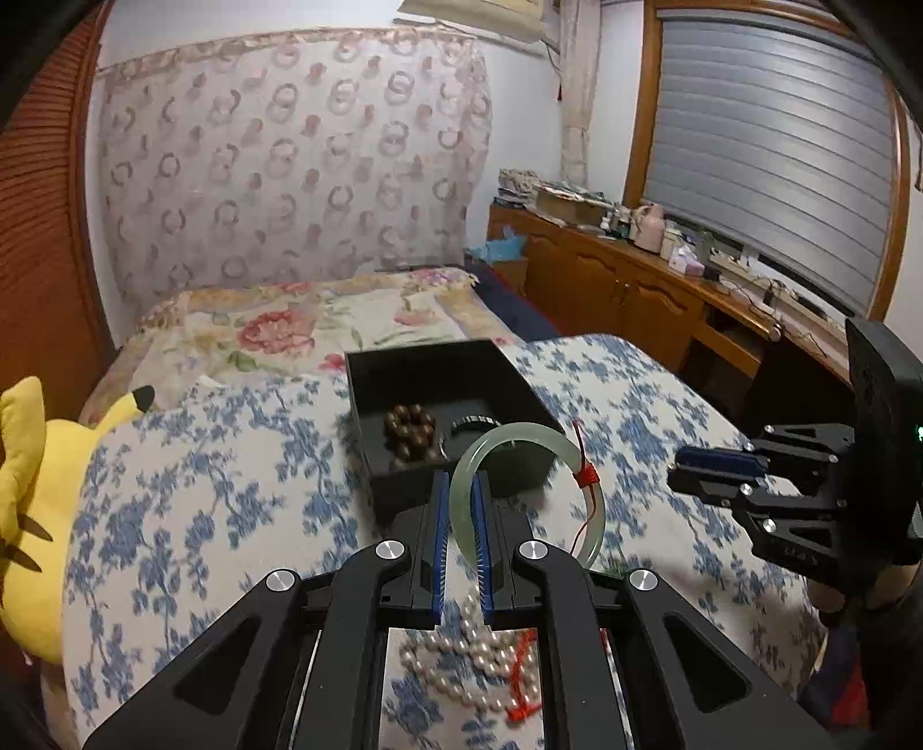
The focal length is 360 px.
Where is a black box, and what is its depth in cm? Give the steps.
Position in the image: (456, 378)
Edges: (358, 442), (512, 364)
Size in the image = √((512 - 358)² + (442 - 364)²) = 173 px
Actual size ≈ 14.0 cm
Distance = focal length · actual size / size in the image = 360 · 14.0 / 173 = 29.1 cm
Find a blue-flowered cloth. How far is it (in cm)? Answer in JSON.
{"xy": [225, 488], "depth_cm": 21.8}
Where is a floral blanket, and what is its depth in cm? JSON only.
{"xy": [283, 329], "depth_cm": 97.6}
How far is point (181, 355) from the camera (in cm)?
76.8
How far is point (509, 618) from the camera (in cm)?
6.6
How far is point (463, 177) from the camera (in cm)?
187.9
